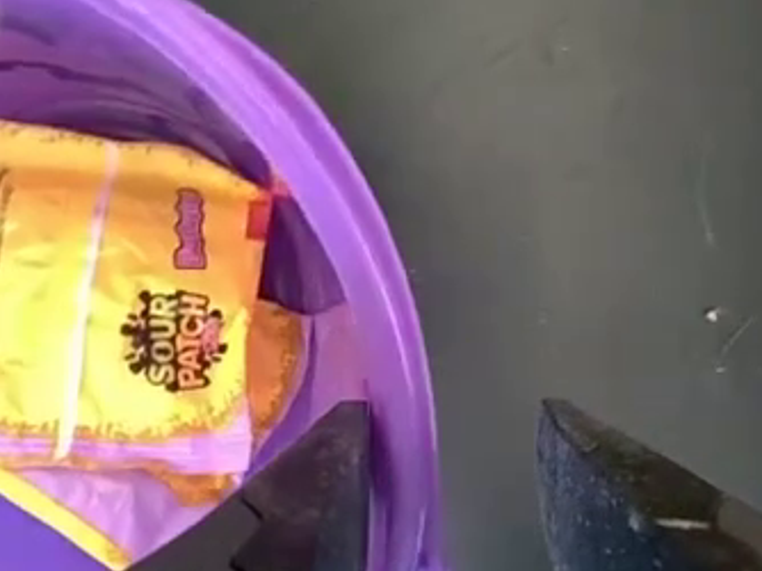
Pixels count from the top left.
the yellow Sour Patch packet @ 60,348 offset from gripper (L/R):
6.2 centimetres to the left
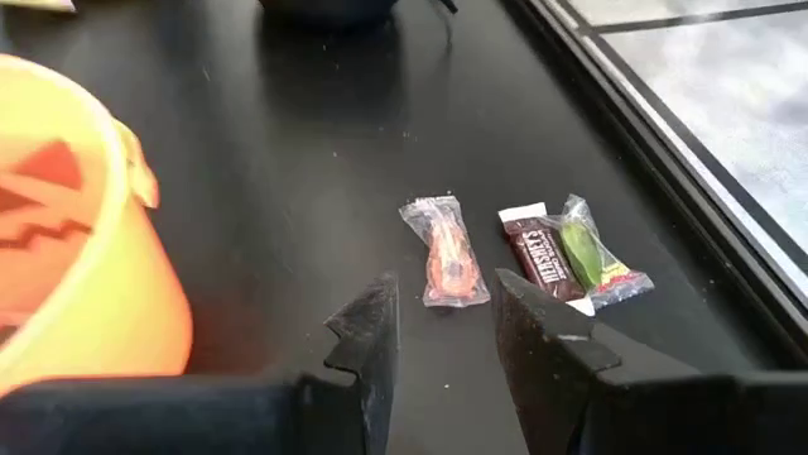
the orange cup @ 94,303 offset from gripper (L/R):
9.2 centimetres to the left
